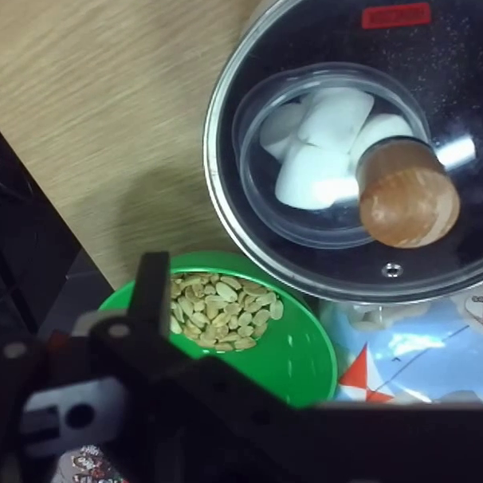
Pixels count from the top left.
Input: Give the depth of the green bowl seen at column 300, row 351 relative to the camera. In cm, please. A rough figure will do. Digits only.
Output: 37
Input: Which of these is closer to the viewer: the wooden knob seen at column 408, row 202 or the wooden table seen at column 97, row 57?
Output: wooden knob
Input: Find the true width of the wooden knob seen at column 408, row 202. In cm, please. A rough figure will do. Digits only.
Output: 3
